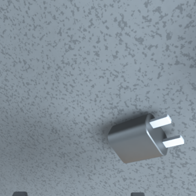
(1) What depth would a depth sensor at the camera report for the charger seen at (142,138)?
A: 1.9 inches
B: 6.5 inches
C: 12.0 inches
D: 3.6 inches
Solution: B
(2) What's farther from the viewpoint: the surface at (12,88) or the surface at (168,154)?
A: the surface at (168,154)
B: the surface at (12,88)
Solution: B
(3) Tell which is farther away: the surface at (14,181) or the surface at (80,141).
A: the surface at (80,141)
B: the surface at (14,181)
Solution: B
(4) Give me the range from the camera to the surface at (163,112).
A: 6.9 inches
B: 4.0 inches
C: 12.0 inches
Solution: A
